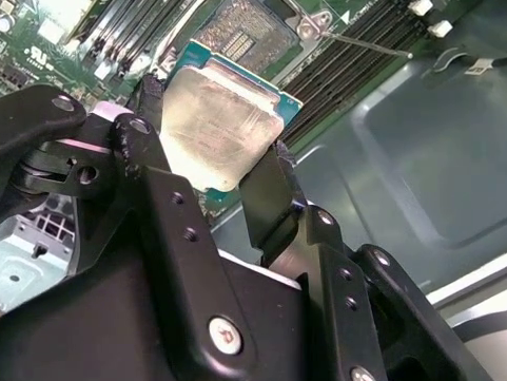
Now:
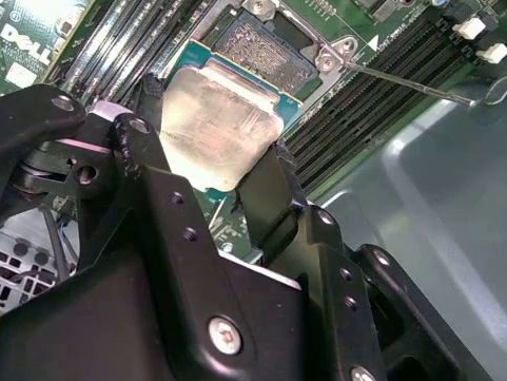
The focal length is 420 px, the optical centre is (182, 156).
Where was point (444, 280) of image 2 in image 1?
[390, 204]
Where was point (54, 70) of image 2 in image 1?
[83, 23]
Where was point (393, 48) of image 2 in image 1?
[361, 22]
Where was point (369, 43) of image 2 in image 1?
[342, 17]
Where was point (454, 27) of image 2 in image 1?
[409, 5]
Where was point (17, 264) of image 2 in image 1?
hidden
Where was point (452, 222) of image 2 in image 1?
[400, 162]
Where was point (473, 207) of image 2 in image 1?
[417, 150]
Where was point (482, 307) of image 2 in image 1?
[415, 220]
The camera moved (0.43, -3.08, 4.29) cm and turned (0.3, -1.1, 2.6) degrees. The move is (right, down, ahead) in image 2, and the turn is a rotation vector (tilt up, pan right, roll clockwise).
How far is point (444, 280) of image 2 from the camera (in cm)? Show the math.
Match in image 1: (390, 204)
Lens distortion: small
With the camera's turn undone = (390, 204) rotated by (-0.3, 1.1, -2.6) degrees = (402, 197)
Parallax in y = 197 − 280 = -83 px
Pixels from centre = 197 − 156 = 41 px
Depth = (focal length × move down − pixels from centre × move ahead) / parallax = (420 × (-3.08) − 41 × 4.29) / (-83) = (-1293.6 − 175.89) / (-83) = -1469.49 / (-83) = 17.7 cm
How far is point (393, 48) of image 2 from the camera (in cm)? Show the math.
Match in image 1: (361, 22)
Lens distortion: small
With the camera's turn undone = (361, 22) rotated by (-0.3, 1.1, -2.6) degrees = (364, 15)
Parallax in y = 15 − 48 = -33 px
Pixels from centre = 15 − 156 = -141 px
Depth = (focal length × move down − pixels from centre × move ahead) / parallax = (420 × (-3.08) − (-141) × 4.29) / (-33) = (-1293.6 − (-604.89)) / (-33) = -688.71 / (-33) = 20.9 cm
